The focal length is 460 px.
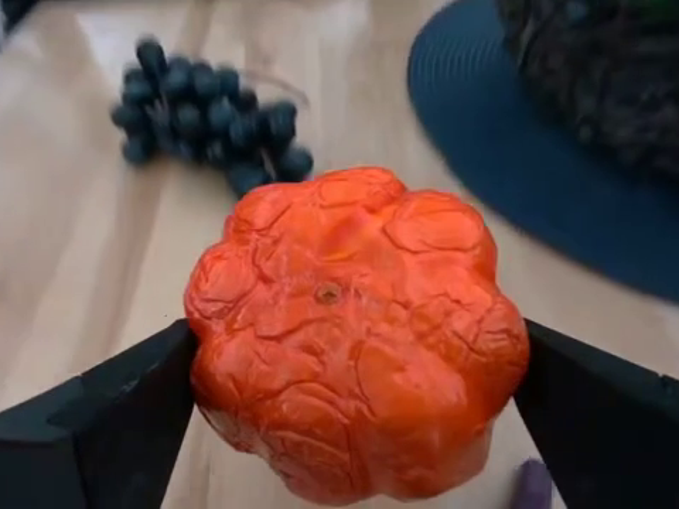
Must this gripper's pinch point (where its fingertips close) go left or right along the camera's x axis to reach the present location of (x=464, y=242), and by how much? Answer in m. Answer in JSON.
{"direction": "right", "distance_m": 0.023}

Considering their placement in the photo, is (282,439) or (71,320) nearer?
(282,439)

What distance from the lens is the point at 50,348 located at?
0.629 ft

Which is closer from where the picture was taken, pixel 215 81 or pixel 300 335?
pixel 300 335

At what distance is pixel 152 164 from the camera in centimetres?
26.8

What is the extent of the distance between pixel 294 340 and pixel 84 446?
4.0 cm

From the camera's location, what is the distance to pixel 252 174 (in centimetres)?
23.6

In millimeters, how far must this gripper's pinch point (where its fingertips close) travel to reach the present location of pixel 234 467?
88

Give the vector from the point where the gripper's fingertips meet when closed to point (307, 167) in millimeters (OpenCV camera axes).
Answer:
(-18, -63, 122)

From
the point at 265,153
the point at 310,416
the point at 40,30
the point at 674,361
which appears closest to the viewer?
the point at 310,416

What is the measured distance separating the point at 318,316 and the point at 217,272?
2.7 cm

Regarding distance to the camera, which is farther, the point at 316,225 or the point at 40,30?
the point at 40,30

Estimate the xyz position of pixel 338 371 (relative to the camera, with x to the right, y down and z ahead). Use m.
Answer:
(0.000, 0.022, 0.085)

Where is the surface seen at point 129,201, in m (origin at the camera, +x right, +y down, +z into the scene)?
(-0.119, -0.030, 0.249)

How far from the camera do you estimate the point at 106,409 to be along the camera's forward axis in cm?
6.3

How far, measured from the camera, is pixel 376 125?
0.287 m

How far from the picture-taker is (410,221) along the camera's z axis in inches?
3.76

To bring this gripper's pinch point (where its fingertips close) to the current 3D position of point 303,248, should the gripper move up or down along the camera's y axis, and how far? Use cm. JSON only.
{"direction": "up", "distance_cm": 2.0}

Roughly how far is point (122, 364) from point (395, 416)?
0.159 feet

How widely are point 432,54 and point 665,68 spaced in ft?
0.575

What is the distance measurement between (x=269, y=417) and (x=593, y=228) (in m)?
0.200

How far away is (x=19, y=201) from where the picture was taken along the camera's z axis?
251 mm

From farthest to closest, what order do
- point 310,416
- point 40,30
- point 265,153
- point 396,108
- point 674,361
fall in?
point 40,30 > point 396,108 > point 265,153 > point 674,361 > point 310,416

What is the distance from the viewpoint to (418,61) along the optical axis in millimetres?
328

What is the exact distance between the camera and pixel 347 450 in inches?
3.32

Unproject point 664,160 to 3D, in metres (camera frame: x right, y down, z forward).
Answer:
(0.151, -0.044, 0.225)

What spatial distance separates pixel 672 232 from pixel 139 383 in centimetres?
24.4
